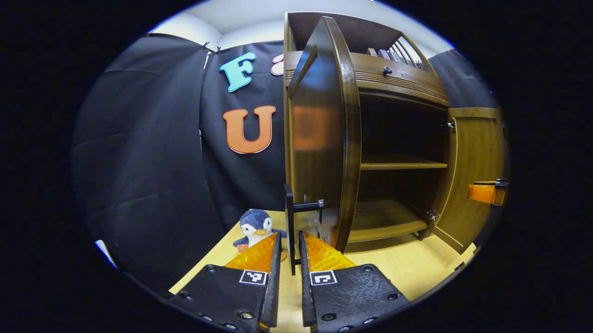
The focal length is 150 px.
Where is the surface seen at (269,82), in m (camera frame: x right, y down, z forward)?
(-0.160, -0.596, 0.763)

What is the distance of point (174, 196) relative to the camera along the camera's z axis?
0.534 metres

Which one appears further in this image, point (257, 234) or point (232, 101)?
point (232, 101)

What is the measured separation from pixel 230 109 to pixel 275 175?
1.727 feet

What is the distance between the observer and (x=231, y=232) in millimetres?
500

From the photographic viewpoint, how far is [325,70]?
0.115 metres

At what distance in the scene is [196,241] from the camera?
602 mm

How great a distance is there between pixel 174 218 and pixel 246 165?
1.735ft

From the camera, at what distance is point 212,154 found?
2.531ft

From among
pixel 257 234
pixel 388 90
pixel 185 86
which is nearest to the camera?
pixel 388 90

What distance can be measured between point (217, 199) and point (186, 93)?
75.5cm

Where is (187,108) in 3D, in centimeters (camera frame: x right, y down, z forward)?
(-57.9, -36.1, 57.8)

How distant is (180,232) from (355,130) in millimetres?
861

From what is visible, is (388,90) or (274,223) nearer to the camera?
(388,90)

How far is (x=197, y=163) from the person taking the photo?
68.0 centimetres

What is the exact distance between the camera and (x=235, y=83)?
716mm

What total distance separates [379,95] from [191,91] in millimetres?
881

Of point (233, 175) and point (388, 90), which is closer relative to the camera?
point (388, 90)

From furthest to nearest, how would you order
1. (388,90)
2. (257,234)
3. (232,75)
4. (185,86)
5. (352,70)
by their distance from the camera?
(232,75)
(185,86)
(257,234)
(388,90)
(352,70)

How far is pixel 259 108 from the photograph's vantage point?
77.4cm

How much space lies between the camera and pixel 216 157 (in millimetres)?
767

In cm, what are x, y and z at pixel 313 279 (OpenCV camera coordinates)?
(1.0, 7.0, 5.9)

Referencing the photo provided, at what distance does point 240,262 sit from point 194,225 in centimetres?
80.1
